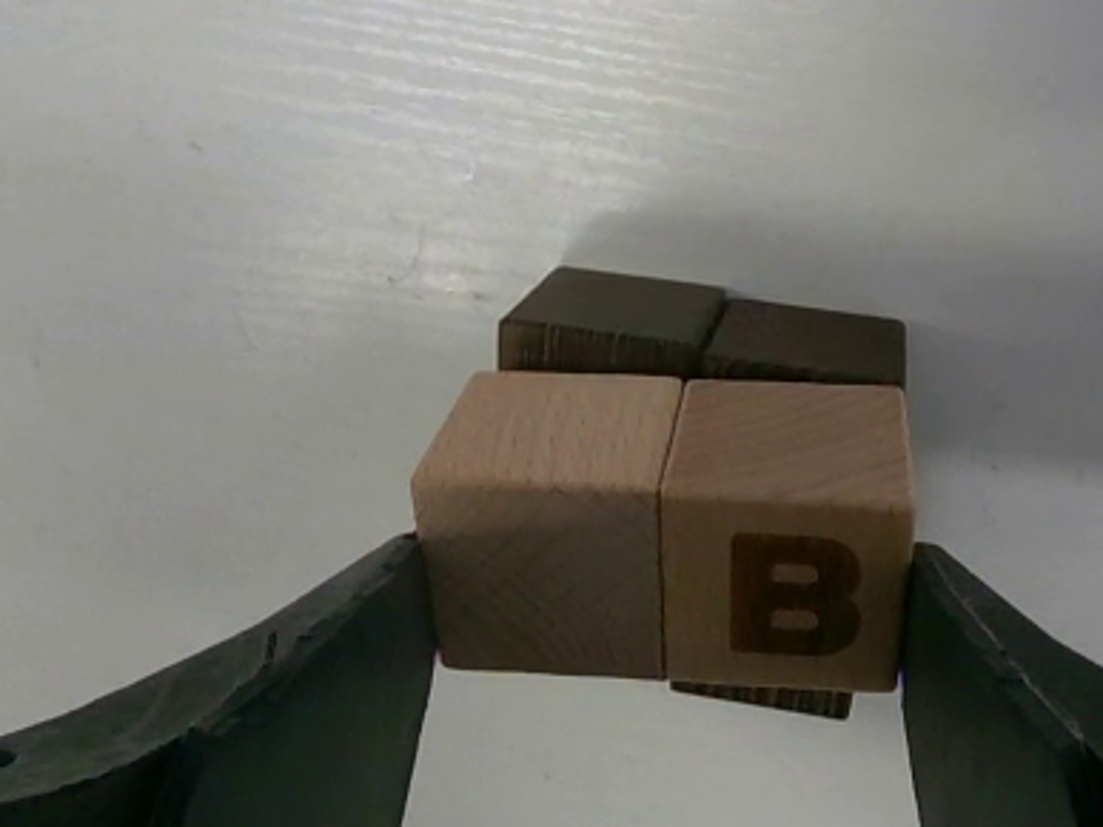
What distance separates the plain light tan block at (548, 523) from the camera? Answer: The distance between the lens and the plain light tan block at (548, 523) is 138 mm.
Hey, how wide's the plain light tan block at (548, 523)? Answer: The true width of the plain light tan block at (548, 523) is 31 mm.
